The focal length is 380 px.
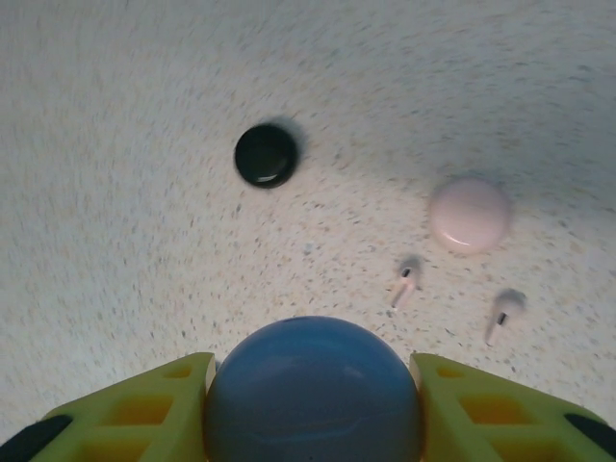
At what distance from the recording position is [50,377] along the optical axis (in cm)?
31.1

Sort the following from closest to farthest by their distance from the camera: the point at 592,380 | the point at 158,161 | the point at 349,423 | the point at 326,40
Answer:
the point at 349,423, the point at 592,380, the point at 326,40, the point at 158,161

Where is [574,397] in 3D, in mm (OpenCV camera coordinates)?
(158, 97, 223)

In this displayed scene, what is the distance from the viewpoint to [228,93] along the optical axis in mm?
308

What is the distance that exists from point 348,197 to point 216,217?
0.105m

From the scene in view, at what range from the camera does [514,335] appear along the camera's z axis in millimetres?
234

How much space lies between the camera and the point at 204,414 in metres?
0.079

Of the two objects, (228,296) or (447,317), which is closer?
(447,317)

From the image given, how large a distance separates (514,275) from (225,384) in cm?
21.9

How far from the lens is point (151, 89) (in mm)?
327

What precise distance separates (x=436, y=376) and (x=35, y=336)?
363mm

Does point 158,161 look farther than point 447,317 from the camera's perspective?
Yes

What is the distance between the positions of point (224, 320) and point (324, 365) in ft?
0.717

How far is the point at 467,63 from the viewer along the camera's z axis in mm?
265

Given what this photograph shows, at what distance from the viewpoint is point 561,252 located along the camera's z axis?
0.234 m

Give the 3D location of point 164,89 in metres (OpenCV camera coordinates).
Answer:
(-0.126, -0.125, 0.324)

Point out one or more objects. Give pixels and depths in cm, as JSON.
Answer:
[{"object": "pink round case", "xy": [470, 214], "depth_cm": 23.3}, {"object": "bluish round case", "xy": [314, 414], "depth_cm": 7.4}, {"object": "table", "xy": [115, 241], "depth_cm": 31.5}, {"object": "black round case", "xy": [267, 154], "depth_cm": 27.3}]

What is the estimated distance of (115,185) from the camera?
1.058 ft
